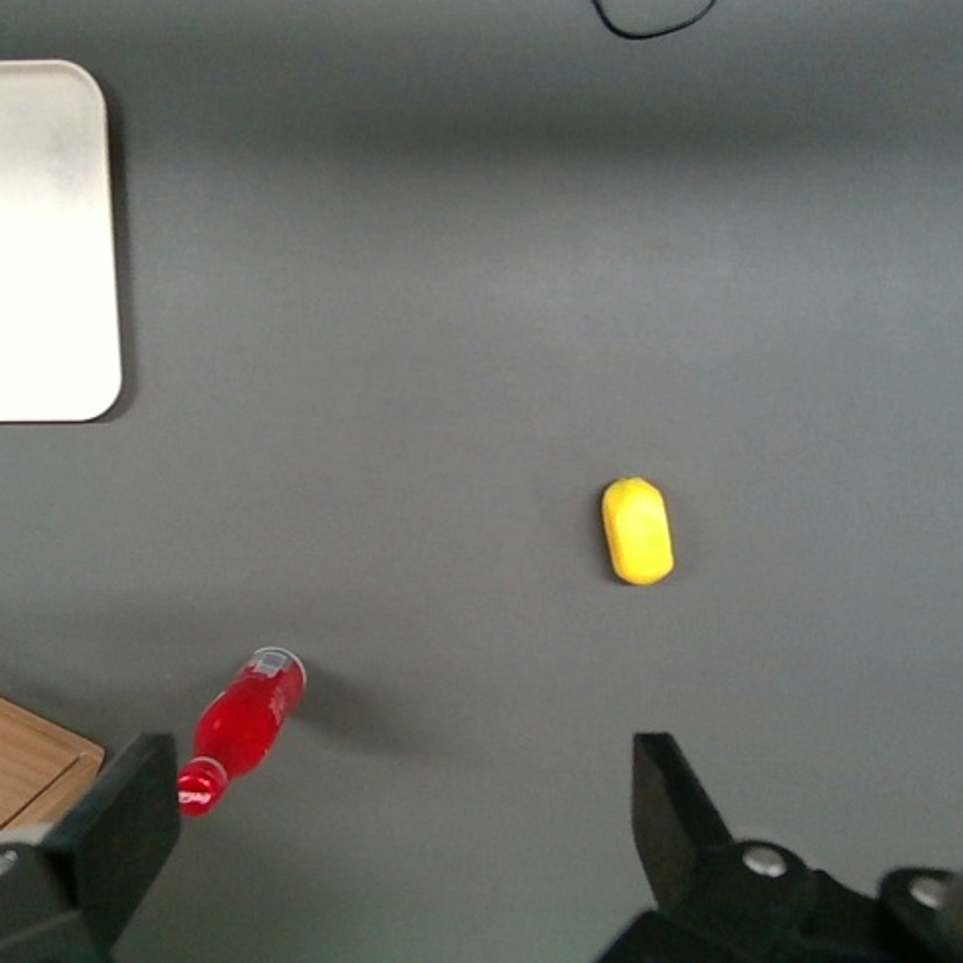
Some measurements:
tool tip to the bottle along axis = 341mm
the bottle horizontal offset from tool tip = left 125mm
